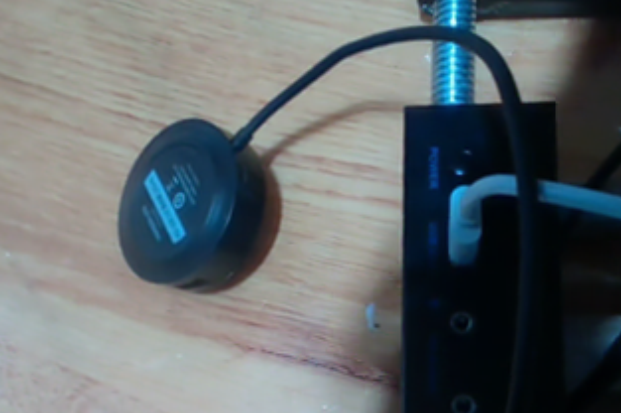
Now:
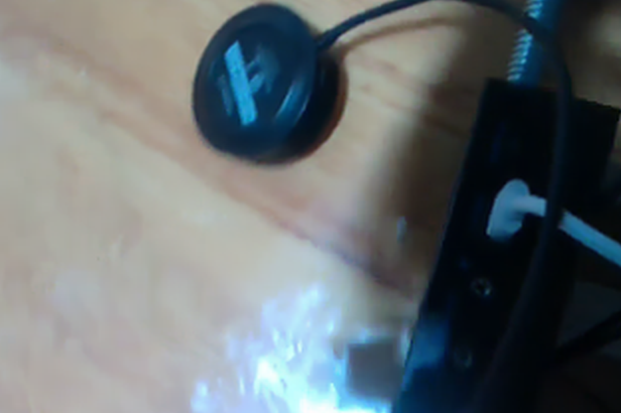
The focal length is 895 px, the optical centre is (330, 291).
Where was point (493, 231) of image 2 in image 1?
[455, 251]
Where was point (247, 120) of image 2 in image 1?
[176, 238]
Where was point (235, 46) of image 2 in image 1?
[152, 174]
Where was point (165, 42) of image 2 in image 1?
[82, 197]
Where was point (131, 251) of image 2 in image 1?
out of view
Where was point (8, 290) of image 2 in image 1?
out of view
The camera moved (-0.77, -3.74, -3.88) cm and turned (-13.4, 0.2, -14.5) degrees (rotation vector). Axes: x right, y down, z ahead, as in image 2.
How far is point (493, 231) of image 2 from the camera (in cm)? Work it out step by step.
In image 1: (455, 251)
Lens distortion: small
Corrected for the turn = (455, 251) rotated by (13.4, -0.2, 14.5) degrees = (489, 72)
Shift in y = 72 - 231 = -159 px
Pixels from centre = 72 - 291 = -219 px
Depth = (focal length * move down - pixels from centre * move ahead) / shift = (895 * (-3.74) - (-219) * (-3.88)) / (-159) = (-3347.3 - 849.72) / (-159) = -4197.02 / (-159) = 26.4 cm
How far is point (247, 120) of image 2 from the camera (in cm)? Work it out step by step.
In image 1: (176, 238)
Lens distortion: small
Corrected for the turn = (176, 238) rotated by (13.4, -0.2, 14.5) degrees = (212, -17)
Shift in y = -17 - 120 = -137 px
Pixels from centre = -17 - 291 = -308 px
Depth = (focal length * move down - pixels from centre * move ahead) / shift = (895 * (-3.74) - (-308) * (-3.88)) / (-137) = (-3347.3 - 1195.04) / (-137) = -4542.34 / (-137) = 33.2 cm
